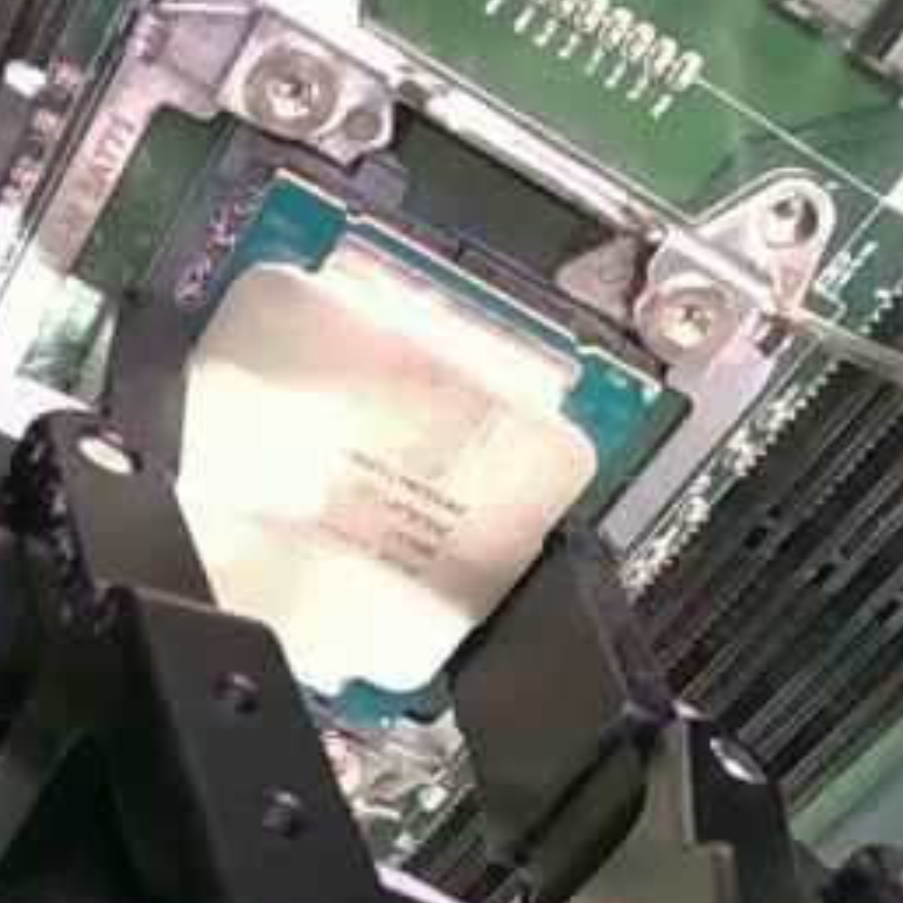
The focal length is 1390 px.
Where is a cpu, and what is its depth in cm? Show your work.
Location: (376, 470)
Edges: (189, 356), (530, 563)
Size in the image = sqrt((530 - 189)^2 + (563 - 356)^2) = 399 px
Actual size ≈ 4.3 cm
Depth = focal length * actual size / size in the image = 1390 * 4.3 / 399 = 15.0 cm
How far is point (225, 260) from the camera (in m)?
0.136
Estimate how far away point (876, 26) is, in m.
0.129
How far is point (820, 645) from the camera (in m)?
0.170
